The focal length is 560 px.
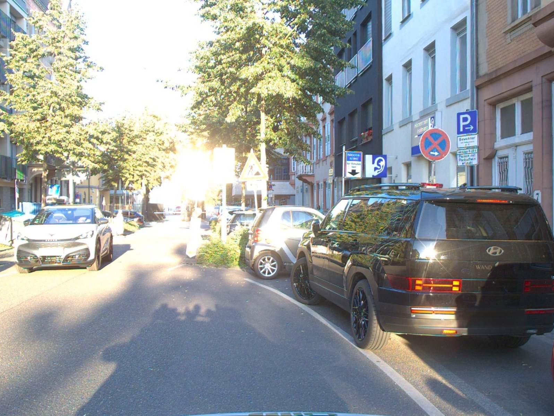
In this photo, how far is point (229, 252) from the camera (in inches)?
592

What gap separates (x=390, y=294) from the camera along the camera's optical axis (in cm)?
554

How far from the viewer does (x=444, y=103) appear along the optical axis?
16.7 m

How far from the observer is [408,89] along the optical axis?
20.4m

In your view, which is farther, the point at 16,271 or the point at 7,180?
the point at 7,180

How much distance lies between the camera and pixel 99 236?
13.6m

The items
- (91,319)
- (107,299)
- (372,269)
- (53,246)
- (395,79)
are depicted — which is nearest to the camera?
(372,269)

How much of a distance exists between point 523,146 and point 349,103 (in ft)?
50.5

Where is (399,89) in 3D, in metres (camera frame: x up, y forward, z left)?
(4.15, 20.74, -4.53)

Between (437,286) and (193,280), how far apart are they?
7194 millimetres

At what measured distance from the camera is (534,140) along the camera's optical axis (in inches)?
477

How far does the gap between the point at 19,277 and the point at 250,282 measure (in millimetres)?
5248

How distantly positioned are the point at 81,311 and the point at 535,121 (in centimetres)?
960

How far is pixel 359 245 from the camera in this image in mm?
6536

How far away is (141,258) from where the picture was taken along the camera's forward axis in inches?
685

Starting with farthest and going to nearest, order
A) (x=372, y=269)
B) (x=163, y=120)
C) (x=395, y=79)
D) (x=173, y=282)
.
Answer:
1. (x=163, y=120)
2. (x=395, y=79)
3. (x=173, y=282)
4. (x=372, y=269)

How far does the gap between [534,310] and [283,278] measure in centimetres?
727

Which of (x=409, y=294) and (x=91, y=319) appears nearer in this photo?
(x=409, y=294)

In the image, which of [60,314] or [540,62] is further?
[540,62]

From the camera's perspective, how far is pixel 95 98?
82.3 ft

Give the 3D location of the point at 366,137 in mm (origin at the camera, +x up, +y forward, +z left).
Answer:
(2915, 24488, -3925)

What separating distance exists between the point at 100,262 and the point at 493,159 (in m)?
10.1

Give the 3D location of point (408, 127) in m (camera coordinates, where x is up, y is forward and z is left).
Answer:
(2.69, 19.67, -4.61)
